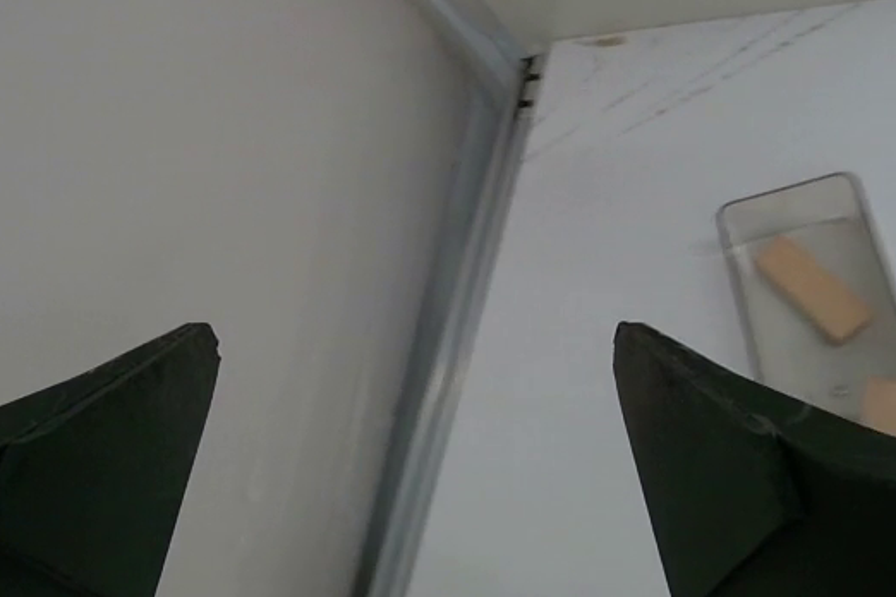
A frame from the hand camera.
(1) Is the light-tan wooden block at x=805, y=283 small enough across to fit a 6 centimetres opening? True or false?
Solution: true
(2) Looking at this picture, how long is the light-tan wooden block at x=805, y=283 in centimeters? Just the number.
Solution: 7.6
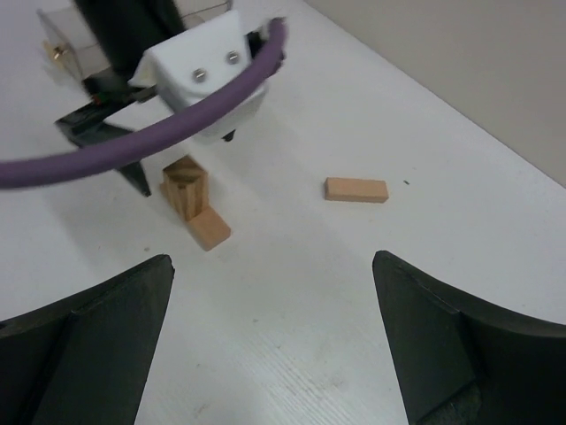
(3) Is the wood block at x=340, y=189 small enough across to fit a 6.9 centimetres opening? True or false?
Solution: true
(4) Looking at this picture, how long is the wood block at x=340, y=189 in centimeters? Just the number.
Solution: 7.6
